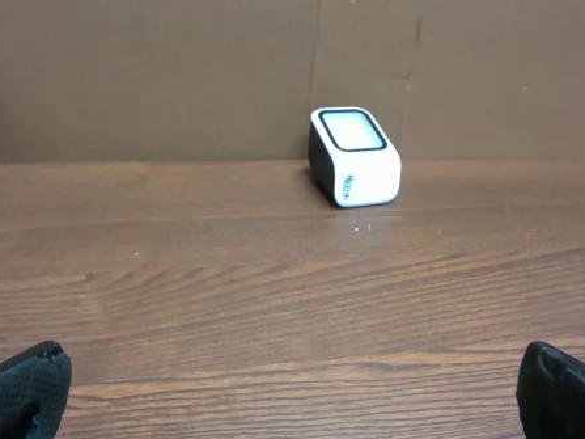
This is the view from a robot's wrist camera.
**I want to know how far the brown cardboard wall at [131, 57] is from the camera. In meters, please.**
I'd say 0.54 m.

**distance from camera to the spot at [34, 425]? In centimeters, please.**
Its depth is about 8 cm.

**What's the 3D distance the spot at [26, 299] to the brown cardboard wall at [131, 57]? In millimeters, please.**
337 mm

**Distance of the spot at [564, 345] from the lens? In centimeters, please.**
It's 35 cm away.

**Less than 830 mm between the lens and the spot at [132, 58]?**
yes

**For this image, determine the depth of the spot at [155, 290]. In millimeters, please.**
Approximately 367 mm.

